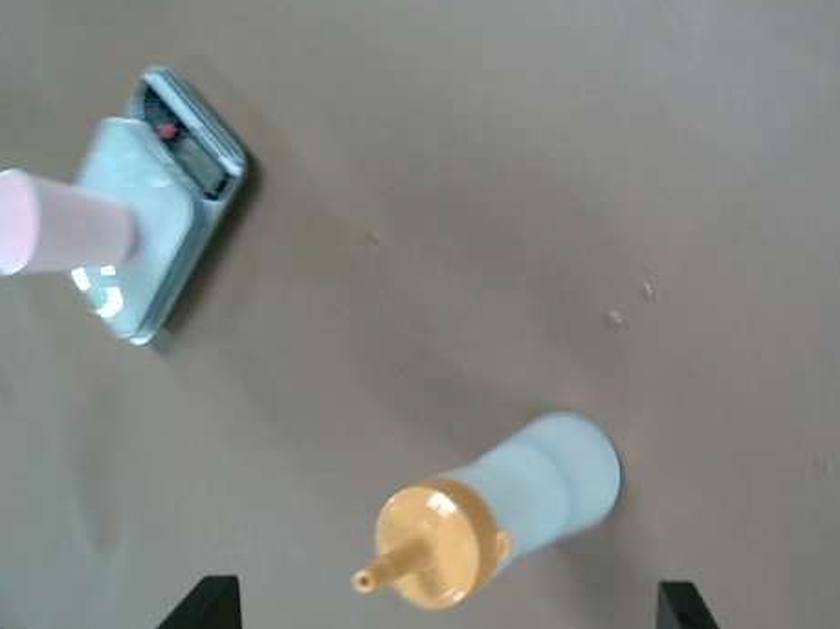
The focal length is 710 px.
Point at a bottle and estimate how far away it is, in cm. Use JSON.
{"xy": [450, 530], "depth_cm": 29.4}
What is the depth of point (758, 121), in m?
0.38
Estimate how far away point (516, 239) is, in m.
0.46
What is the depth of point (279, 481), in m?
0.56
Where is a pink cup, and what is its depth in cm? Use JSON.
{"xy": [39, 224], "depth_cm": 50.7}
